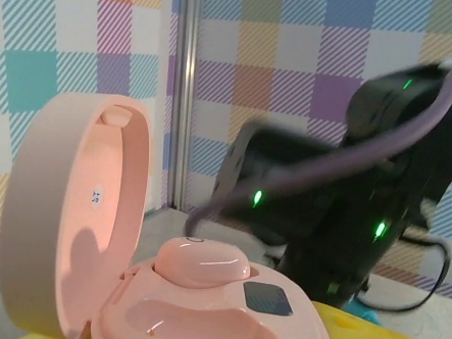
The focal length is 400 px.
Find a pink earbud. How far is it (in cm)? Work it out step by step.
Position in the image: (190, 261)
Edges: (155, 263), (249, 263)
Size in the image = 249 - 155 = 94 px
Real size ≈ 1.9 cm
Distance from the camera = focal length × real size / size in the image = 400 × 1.9 / 94 = 8.1 cm
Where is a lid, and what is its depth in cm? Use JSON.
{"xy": [52, 277], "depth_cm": 5.4}
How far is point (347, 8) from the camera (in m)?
0.733
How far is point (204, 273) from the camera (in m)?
0.077
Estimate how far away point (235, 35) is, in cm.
85.1
